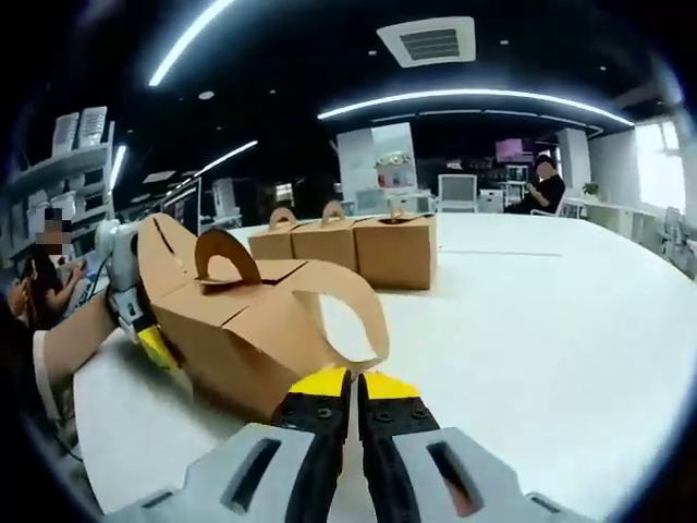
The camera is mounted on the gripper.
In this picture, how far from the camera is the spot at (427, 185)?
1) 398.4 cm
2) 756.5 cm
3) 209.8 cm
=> 1
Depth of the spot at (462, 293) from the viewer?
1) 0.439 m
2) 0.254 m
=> 2
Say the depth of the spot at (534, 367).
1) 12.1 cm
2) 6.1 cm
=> 1
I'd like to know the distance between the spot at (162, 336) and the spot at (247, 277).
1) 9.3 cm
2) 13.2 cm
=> 1
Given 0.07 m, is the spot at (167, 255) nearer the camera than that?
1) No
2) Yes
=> 1
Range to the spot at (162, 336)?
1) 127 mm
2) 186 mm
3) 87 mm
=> 1
